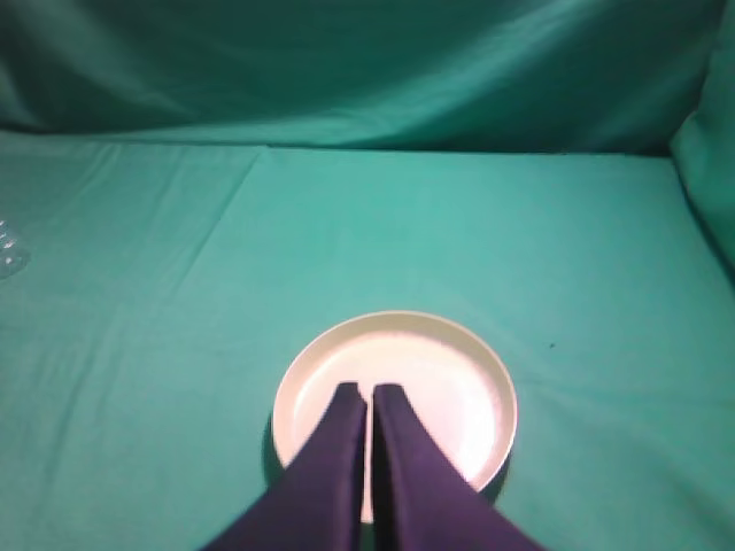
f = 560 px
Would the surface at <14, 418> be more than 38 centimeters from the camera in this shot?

yes

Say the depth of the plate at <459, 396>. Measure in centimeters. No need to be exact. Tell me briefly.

In camera coordinates, the plate at <459, 396> has a depth of 46 centimeters.

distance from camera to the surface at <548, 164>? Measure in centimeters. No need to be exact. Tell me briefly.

The surface at <548, 164> is at a depth of 71 centimeters.

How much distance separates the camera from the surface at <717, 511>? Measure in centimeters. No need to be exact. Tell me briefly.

The surface at <717, 511> sits 38 centimeters from the camera.

